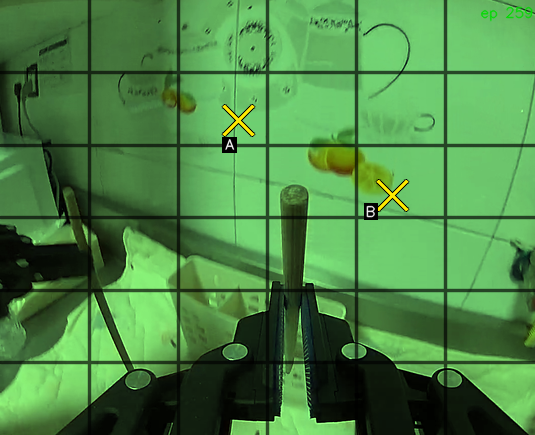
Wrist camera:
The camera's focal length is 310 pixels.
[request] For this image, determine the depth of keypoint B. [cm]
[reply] 32.0cm
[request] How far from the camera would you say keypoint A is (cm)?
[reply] 36.9cm
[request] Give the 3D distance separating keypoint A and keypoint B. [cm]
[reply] 20.3cm
